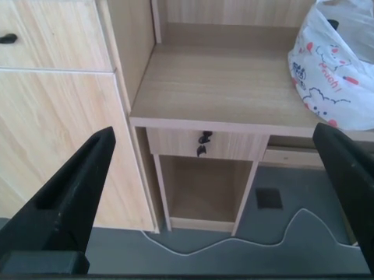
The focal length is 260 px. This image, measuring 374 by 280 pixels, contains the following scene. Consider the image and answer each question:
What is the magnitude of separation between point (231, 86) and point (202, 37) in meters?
0.222

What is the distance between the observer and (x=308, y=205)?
1.022 meters

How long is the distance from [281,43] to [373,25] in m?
0.203

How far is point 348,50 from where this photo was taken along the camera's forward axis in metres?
0.461

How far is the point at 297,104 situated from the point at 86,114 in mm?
441

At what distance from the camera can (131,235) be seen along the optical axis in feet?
3.157

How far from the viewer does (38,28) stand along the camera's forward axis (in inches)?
15.50

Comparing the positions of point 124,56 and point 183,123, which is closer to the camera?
point 124,56

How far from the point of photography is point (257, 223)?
98.3cm

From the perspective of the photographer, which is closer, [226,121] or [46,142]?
[226,121]

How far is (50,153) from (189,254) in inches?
23.64

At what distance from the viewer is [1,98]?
19.69 inches

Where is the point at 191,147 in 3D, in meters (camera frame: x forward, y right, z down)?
(0.577, 0.011, 0.018)

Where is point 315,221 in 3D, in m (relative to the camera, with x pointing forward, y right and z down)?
(0.985, 0.508, 0.323)

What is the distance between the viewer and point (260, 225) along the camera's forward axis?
97.9 cm

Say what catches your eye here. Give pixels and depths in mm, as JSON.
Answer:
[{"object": "bag", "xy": [353, 74], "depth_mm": 447}]

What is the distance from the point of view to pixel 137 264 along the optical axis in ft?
2.954

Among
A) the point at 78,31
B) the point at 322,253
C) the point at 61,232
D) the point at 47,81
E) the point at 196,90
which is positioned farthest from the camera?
the point at 322,253
